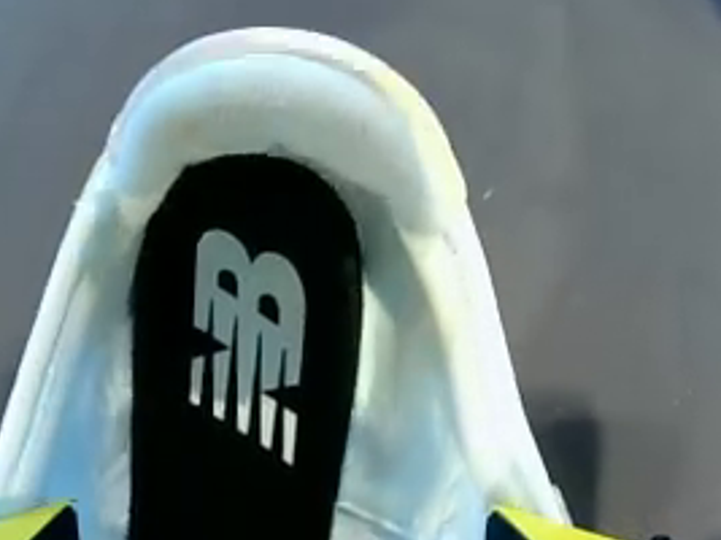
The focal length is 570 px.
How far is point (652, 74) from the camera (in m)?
0.20
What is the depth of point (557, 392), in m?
0.19
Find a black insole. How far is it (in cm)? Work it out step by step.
Location: (236, 449)
Edges: (134, 403), (352, 412)
Size in pixels = √((352 − 134)² + (412 − 403)²) = 218 px
True size ≈ 5.7 cm
Distance = focal length × true size / size in pixels = 570 × 5.7 / 218 = 14.9 cm
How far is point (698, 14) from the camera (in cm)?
20.2
